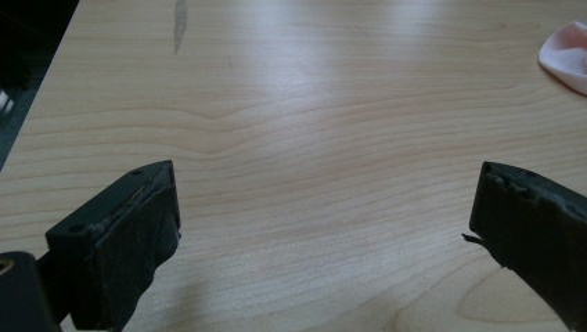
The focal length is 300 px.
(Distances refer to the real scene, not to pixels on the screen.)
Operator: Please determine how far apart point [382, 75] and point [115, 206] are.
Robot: about 7.4 in
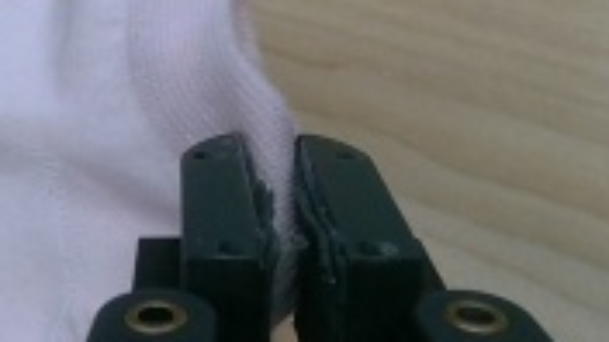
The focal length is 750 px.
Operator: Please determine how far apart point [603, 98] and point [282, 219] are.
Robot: about 4.8 in
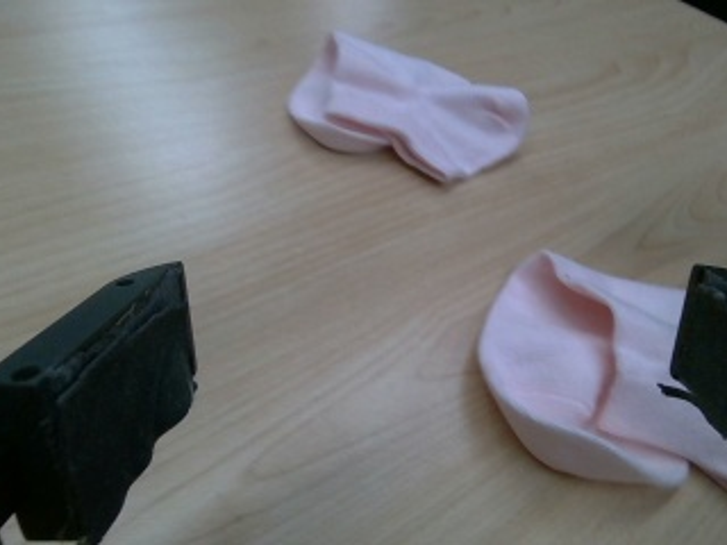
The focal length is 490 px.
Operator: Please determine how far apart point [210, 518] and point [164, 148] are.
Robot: about 6.0 in
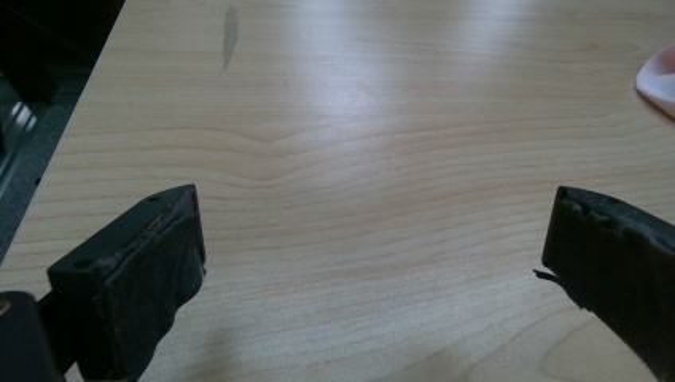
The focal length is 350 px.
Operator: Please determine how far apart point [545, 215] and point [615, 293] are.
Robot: about 3.6 in
